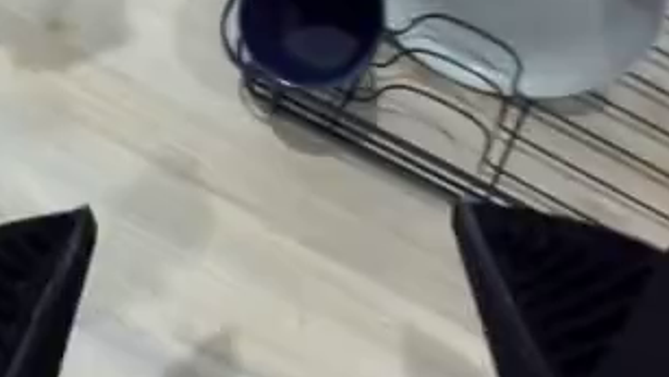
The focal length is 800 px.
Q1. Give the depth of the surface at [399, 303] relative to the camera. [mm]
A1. 512 millimeters

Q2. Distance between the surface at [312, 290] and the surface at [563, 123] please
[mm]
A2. 207 millimeters

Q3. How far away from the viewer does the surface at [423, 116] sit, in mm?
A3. 541 millimeters

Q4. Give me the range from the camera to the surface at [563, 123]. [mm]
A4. 556 millimeters

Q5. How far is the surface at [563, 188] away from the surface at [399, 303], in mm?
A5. 136 millimeters

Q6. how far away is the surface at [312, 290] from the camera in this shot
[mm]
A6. 505 millimeters

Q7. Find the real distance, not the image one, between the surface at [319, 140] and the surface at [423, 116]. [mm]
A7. 73 millimeters

